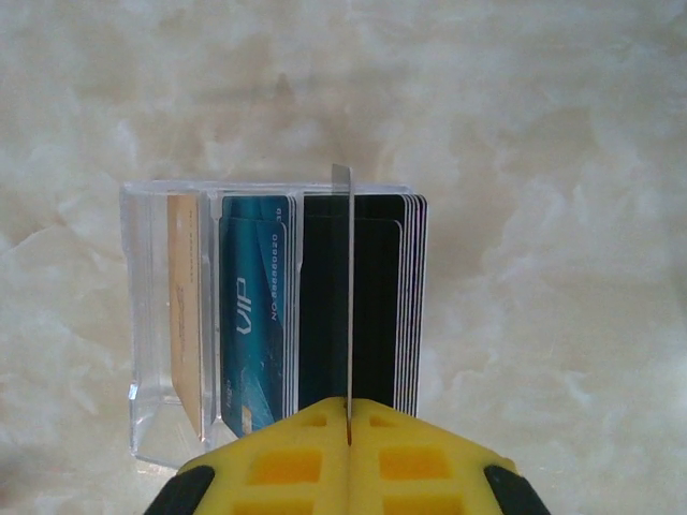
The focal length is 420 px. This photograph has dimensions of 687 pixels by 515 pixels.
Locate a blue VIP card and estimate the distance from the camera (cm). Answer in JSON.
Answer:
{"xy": [252, 311], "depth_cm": 14.6}

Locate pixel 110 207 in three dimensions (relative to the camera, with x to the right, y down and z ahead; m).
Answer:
(-0.108, -0.025, 0.195)

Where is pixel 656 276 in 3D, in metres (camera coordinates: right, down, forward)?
(0.128, 0.006, 0.171)

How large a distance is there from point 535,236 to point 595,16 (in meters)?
0.087

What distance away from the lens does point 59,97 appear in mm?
191

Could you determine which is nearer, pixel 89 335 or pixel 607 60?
pixel 607 60

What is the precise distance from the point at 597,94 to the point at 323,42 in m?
0.112

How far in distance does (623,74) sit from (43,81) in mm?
248

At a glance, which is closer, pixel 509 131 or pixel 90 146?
pixel 509 131

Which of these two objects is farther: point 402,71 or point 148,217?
point 148,217

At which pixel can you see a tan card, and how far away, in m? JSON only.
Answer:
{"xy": [185, 311], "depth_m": 0.158}

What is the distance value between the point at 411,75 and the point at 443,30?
0.021 meters

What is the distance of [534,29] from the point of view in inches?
6.49

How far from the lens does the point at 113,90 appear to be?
0.188 m

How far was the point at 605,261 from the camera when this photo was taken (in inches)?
6.78

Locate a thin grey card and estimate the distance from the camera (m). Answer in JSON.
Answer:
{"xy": [344, 279], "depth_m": 0.116}

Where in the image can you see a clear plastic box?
(150,322)

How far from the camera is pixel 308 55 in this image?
6.93 inches

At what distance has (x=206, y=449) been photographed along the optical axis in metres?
0.151

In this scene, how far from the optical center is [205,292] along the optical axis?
0.474 ft

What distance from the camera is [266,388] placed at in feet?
0.461
